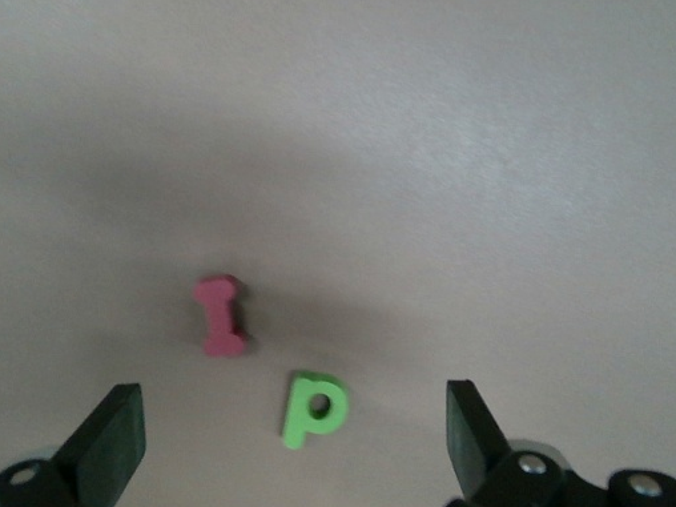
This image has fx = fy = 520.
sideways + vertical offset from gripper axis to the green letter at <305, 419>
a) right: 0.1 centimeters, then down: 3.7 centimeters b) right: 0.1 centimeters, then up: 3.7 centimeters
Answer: a) right: 0.1 centimeters, then down: 3.7 centimeters
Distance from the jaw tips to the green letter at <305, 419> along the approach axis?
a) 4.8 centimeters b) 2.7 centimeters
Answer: a) 4.8 centimeters
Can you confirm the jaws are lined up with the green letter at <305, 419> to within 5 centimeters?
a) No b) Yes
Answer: b) Yes
